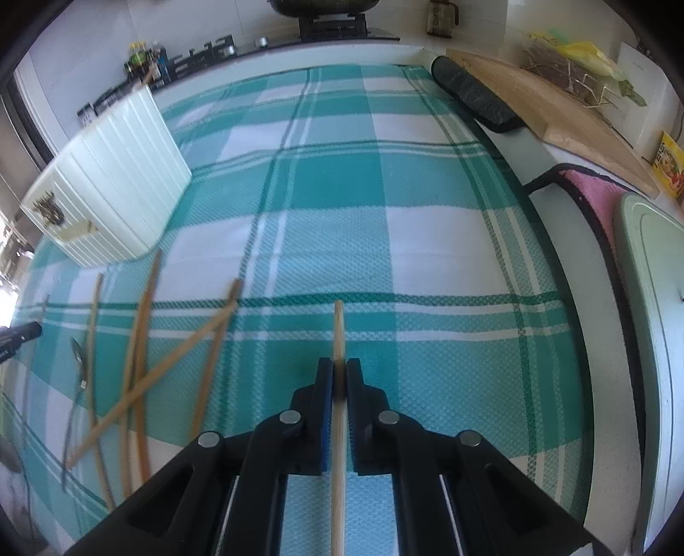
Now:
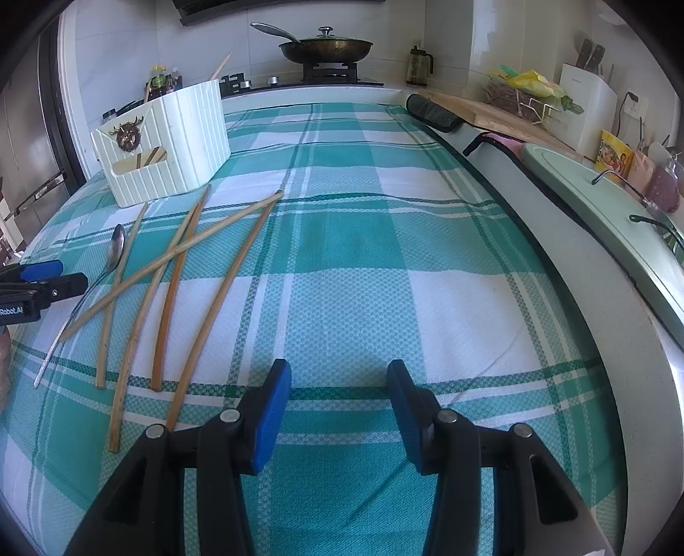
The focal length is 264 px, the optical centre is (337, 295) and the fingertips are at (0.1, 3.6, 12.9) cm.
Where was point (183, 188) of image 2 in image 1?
[130, 255]
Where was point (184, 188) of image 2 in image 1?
[132, 255]
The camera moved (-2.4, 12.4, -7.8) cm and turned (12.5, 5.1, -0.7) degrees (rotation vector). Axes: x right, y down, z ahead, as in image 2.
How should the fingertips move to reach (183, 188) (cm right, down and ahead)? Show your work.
In image 1: (130, 255)
Lens distortion: too large to triangulate
Depth ~ 24.7 cm
Right of the camera ~ -17.8 cm
Down from the camera ~ -12.4 cm
From the fingertips = (right, down, depth) - fingertips = (-17.8, -12.4, 24.7) - (0.1, 3.6, 12.9) = (-17.9, -16.0, 11.8) cm
Between the fingers? no
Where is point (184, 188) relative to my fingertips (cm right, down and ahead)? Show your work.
In image 1: (132, 255)
Lens distortion: too large to triangulate
Depth ~ 24.7 cm
Right of the camera ~ -17.6 cm
Down from the camera ~ -12.3 cm
From the fingertips = (right, down, depth) - fingertips = (-17.6, -12.3, 24.7) - (0.1, 3.6, 12.9) = (-17.7, -15.9, 11.8) cm
Between the fingers? no
